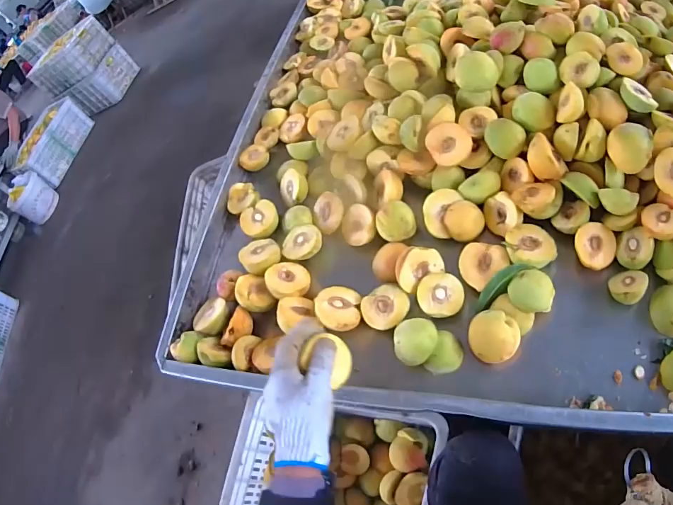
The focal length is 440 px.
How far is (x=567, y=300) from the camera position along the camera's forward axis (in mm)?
502

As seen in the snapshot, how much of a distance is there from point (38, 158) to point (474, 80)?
2.469m

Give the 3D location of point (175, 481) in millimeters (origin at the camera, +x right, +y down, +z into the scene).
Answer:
(-444, 617, 1007)

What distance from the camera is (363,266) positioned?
0.636 m

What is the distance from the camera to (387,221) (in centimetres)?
59.9

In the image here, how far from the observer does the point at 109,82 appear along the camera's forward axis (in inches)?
93.74

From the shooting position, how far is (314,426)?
377 millimetres

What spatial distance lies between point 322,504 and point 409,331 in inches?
9.24

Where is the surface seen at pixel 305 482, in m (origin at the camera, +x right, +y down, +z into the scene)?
(-0.028, 0.207, 0.353)

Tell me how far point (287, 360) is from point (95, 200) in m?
1.961

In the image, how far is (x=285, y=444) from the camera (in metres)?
0.365

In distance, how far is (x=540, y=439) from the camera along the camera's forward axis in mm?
671

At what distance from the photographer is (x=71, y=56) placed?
2.072 m

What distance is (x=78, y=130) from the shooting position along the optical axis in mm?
2296

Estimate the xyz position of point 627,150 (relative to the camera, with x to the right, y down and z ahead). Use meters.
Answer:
(0.363, -0.138, 0.446)

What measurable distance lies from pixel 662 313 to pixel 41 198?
2597mm
